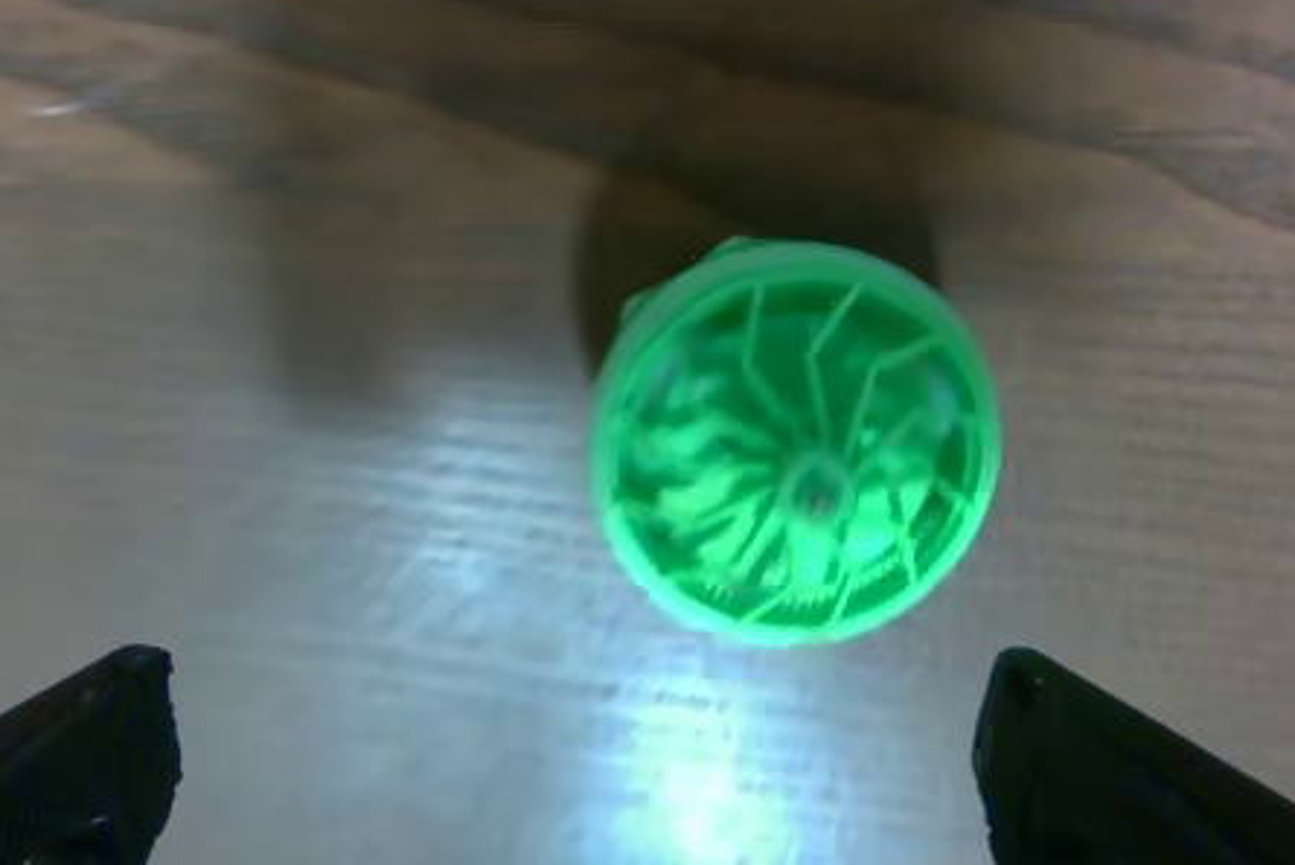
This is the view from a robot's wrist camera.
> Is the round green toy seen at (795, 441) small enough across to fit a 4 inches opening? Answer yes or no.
yes
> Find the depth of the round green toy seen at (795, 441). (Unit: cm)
approx. 11.0 centimetres
